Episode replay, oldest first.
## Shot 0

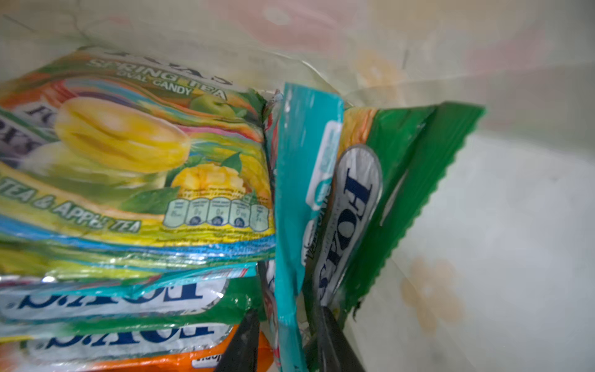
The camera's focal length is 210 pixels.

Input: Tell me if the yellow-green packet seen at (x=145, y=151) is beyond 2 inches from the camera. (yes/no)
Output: Yes
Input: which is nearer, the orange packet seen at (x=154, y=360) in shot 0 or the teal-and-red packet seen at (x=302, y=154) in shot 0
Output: teal-and-red packet
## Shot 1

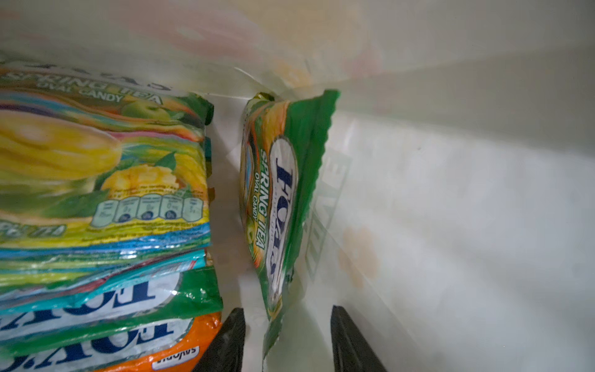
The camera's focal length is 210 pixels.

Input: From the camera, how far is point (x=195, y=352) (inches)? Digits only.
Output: 4.9
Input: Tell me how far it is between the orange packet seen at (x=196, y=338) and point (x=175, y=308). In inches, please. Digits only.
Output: 1.0
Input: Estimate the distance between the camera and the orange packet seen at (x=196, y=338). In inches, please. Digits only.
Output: 4.9
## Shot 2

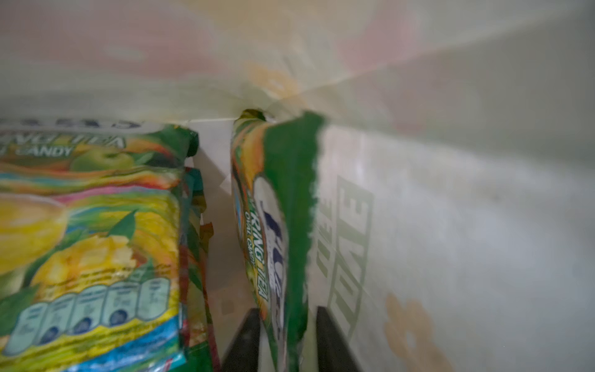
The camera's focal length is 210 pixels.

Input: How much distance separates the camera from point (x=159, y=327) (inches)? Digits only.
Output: 2.8
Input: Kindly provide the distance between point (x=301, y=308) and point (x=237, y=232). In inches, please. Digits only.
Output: 3.7
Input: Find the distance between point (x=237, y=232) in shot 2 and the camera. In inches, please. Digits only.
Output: 6.7
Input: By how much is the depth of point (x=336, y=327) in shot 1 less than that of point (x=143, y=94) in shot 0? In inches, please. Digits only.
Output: 1.0
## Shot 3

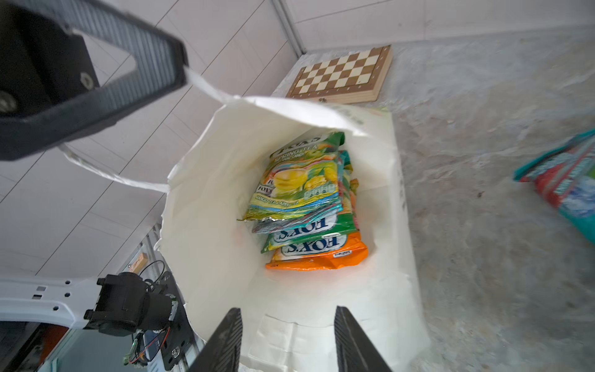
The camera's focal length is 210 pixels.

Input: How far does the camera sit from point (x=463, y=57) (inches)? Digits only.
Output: 14.7
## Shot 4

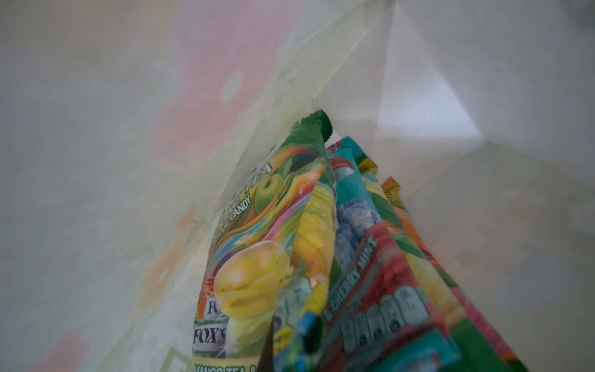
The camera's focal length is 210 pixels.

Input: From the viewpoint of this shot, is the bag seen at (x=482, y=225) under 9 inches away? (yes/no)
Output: Yes
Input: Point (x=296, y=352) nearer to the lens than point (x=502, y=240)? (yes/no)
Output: Yes
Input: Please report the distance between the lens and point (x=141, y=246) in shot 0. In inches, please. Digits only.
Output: 3.0
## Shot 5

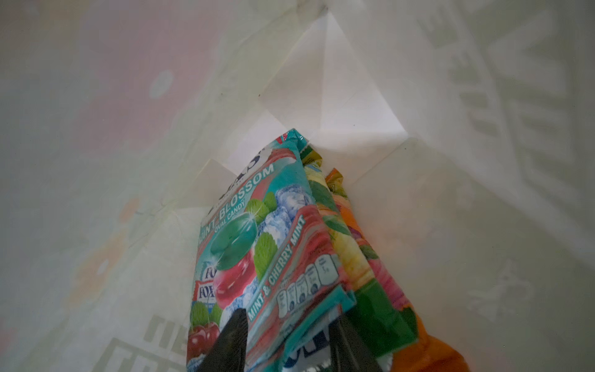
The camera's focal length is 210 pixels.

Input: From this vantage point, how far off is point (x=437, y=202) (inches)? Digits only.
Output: 6.1
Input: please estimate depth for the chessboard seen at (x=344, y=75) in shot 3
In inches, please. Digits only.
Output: 18.7
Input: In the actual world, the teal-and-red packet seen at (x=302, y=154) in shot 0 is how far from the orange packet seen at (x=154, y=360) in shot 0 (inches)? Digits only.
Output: 4.9
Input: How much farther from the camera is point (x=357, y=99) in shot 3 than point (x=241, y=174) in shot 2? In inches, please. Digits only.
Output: 13.0
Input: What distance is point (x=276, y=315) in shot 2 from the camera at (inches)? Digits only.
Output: 3.5
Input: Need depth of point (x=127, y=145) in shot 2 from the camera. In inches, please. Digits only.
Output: 4.3
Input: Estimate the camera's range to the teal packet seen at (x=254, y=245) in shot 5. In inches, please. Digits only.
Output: 5.5
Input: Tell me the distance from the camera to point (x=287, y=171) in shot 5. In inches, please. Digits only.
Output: 5.8
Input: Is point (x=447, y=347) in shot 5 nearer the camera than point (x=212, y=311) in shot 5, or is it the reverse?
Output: point (x=447, y=347) in shot 5
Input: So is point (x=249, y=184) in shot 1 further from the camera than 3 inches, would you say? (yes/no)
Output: Yes
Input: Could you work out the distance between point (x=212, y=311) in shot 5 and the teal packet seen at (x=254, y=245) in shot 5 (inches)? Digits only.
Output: 2.1
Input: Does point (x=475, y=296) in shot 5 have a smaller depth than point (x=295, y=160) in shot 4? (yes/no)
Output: No
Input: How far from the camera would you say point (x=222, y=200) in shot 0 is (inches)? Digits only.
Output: 3.5
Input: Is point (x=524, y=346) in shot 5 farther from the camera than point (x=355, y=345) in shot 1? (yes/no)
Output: Yes
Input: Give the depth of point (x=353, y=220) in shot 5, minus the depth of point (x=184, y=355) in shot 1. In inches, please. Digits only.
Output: 1.6
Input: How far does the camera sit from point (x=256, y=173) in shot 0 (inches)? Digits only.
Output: 4.0
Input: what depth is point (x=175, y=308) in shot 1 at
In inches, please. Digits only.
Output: 4.5
